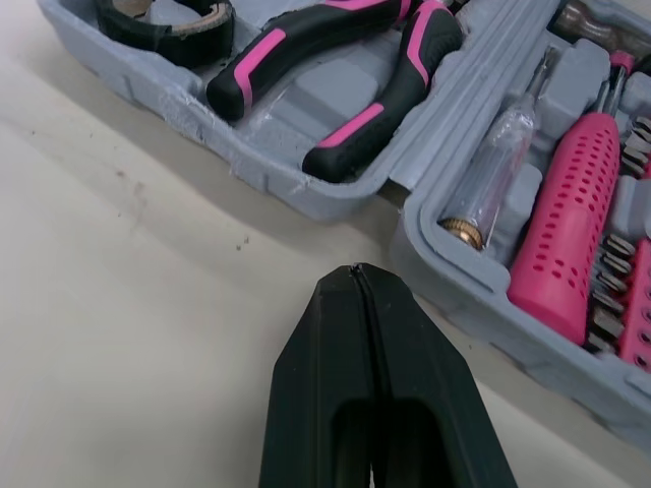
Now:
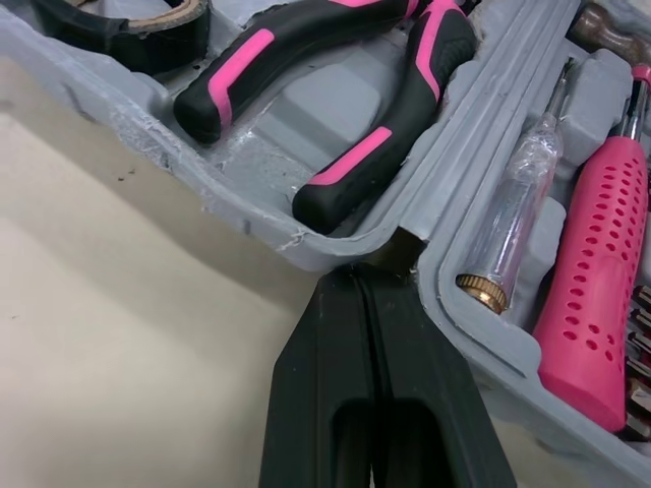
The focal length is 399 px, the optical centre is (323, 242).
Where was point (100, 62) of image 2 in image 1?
[151, 58]
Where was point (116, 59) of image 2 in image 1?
[163, 56]
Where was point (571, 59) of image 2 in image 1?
[552, 49]
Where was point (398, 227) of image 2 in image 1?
[388, 178]
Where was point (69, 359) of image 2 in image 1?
[128, 284]
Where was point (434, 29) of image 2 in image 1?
[423, 26]
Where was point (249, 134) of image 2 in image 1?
[267, 116]
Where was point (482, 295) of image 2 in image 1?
[461, 234]
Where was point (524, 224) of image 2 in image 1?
[501, 180]
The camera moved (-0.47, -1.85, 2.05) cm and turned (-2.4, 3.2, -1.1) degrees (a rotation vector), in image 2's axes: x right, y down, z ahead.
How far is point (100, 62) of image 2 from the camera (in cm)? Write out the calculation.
Same point in image 1: (151, 58)
Lens distortion: small
Without the rotation = (151, 58) rotated by (2.4, -3.2, 1.1) degrees = (124, 28)
Shift in y = 28 − 62 = -34 px
Pixels from centre = 28 − 242 = -214 px
Depth = (focal length × move down − pixels from centre × move ahead) / shift = (399 × (-1.85) − (-214) × 2.05) / (-34) = (-738.15 − (-438.7)) / (-34) = -299.45 / (-34) = 8.8 cm
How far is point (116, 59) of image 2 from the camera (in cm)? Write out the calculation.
Same point in image 1: (163, 56)
Lens distortion: small
Without the rotation = (163, 56) rotated by (2.4, -3.2, 1.1) degrees = (137, 27)
Shift in y = 27 − 59 = -32 px
Pixels from centre = 27 − 242 = -215 px
Depth = (focal length × move down − pixels from centre × move ahead) / shift = (399 × (-1.85) − (-215) × 2.05) / (-32) = (-738.15 − (-440.75)) / (-32) = -297.4 / (-32) = 9.3 cm
